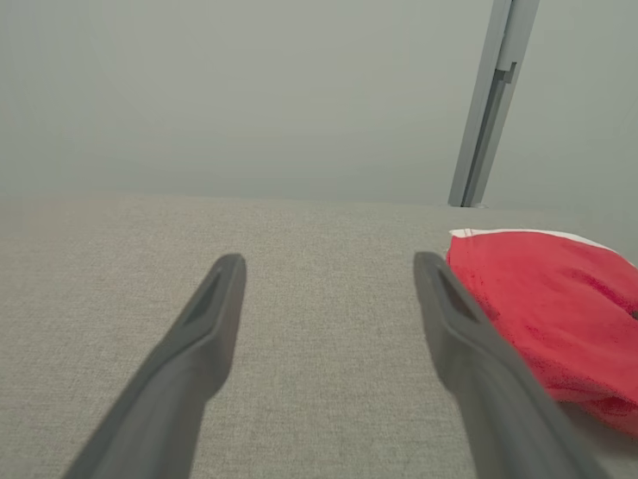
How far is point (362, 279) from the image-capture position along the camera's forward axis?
1.081ft

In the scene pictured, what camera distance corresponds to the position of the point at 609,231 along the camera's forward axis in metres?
0.450

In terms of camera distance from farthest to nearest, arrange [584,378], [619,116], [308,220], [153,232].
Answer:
[619,116] → [308,220] → [153,232] → [584,378]

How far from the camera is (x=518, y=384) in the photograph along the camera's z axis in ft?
0.218

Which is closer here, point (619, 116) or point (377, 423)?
point (377, 423)

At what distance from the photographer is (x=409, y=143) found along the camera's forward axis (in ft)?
2.397

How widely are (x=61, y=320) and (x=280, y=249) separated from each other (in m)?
0.164

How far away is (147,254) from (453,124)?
1.861ft

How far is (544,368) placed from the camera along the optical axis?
20.7cm

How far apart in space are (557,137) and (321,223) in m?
0.570

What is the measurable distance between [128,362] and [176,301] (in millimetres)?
55

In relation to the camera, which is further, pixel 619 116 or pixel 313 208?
pixel 619 116

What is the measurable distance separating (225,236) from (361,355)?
180 millimetres

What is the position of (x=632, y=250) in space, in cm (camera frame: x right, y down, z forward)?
(31.5, 1.2, 41.0)

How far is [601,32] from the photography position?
2.177 ft

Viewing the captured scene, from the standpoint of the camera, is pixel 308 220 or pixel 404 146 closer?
pixel 308 220

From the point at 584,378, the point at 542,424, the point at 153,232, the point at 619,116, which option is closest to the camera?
the point at 542,424

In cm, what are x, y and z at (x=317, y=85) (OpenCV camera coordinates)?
(-0.3, -24.6, 67.4)

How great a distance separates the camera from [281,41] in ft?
2.106

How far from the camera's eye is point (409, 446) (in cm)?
21.1

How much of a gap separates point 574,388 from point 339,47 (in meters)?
0.592

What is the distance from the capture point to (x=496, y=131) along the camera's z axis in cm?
74.3

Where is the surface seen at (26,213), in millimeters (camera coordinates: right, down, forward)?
(-279, -24, 407)
